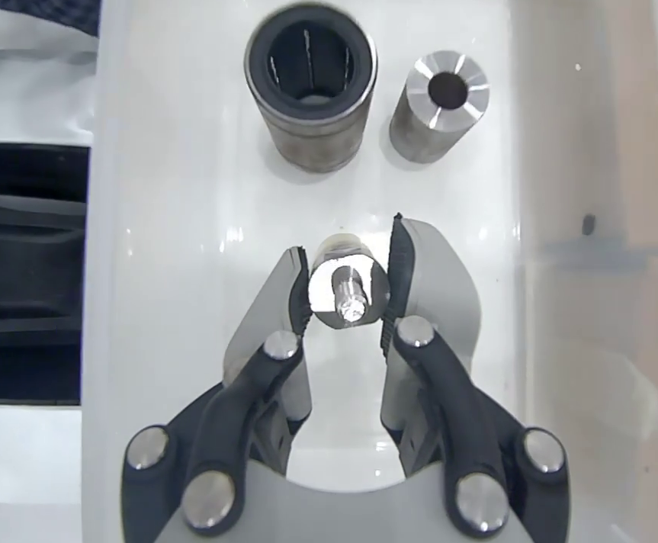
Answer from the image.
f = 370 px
Question: what is distance of the silver collet at column 441, row 111 to the camera
a) 0.460 meters b) 0.798 meters c) 0.265 meters d) 0.153 meters
Answer: d

Question: Tell me how far into the scene the spot at column 309, row 141 sits, measured from the camera.
a) 0.032 meters b) 0.153 meters c) 0.015 meters d) 0.070 meters
Answer: b

Question: Report the depth value at the dark linear bearing at column 310, row 88.
a) 0.188 meters b) 0.395 meters
Answer: a

Question: Quick one: depth of the spot at column 262, row 65?
a) 0.136 meters b) 0.097 meters c) 0.069 meters d) 0.049 meters
Answer: a

Question: Can you tell if the spot at column 12, row 411 is closer to the camera than the spot at column 1, row 363?
a) No b) Yes
Answer: b

